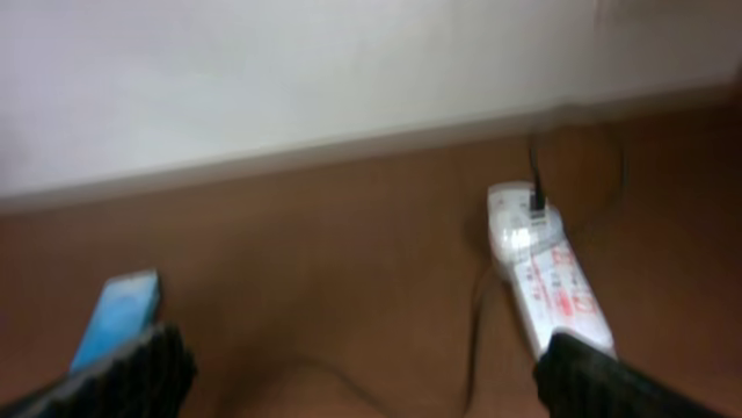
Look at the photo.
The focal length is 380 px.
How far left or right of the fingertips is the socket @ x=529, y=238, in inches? right 6.3 in
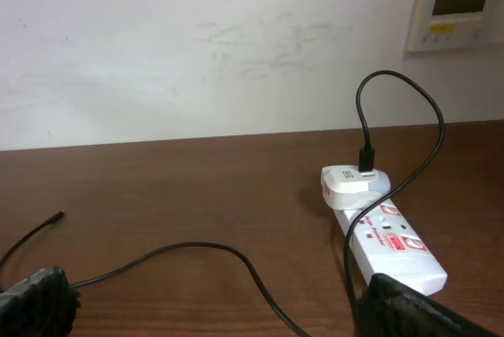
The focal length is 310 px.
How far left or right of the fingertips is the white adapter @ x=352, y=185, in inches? right 5.7 in
